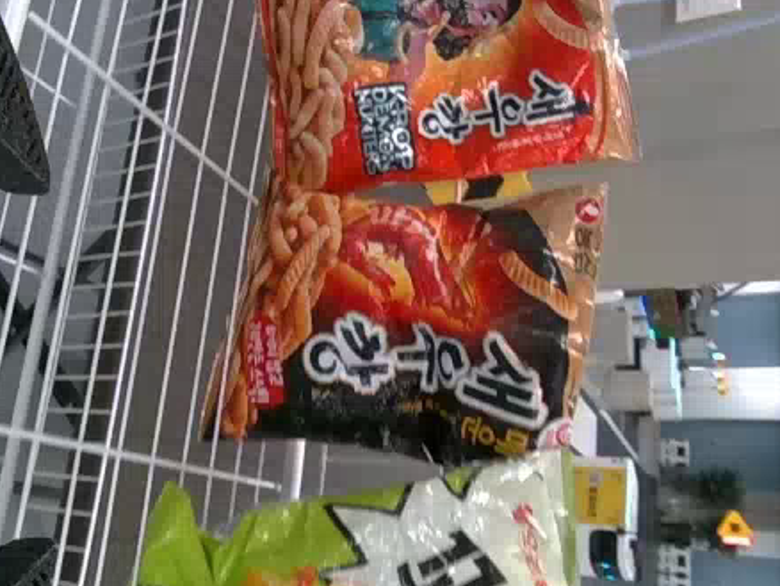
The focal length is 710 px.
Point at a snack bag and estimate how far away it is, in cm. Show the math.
Pixel: (431, 59)
Opposite edges: (271, 68), (612, 31)
Size in pixels = √((612 − 271)² + (68 − 31)²) = 343 px
Physical size ≈ 19.6 cm
Distance = focal length × physical size / size in pixels = 710 × 19.6 / 343 = 40.6 cm
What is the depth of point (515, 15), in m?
0.402
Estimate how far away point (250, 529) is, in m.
0.336
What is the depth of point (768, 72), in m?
1.386
